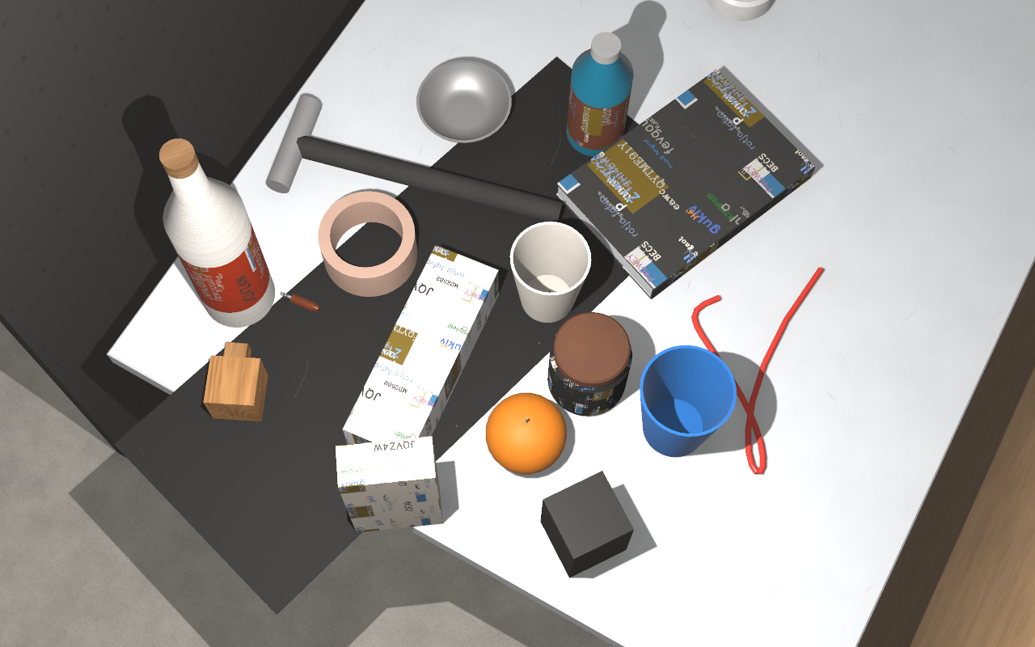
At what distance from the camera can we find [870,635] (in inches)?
66.28

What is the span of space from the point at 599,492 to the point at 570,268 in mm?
258

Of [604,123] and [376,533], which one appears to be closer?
[604,123]

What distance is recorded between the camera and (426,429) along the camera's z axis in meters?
1.339

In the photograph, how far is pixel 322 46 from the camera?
1919 mm

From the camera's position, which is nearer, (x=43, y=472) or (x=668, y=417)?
(x=668, y=417)

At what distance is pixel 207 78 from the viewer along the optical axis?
5.432ft

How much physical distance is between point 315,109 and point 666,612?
26.02 inches

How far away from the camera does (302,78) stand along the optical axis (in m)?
1.909

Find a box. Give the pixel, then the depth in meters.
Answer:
[390, 484], 1.196 meters

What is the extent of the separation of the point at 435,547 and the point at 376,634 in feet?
0.481

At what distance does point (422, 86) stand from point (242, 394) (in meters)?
0.406

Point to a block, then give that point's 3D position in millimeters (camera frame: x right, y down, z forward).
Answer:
(585,524), at (64, 187, 1264)

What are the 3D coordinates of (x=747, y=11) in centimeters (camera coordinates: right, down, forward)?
(26.4, -35.8, 155.8)

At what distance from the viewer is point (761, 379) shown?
1.404 metres

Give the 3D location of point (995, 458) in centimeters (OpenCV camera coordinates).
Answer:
(52.4, 14.7, 148.6)

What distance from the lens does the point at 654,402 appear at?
138.6 cm

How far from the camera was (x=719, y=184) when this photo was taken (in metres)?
1.467

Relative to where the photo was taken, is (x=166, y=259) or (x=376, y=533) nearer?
(x=166, y=259)
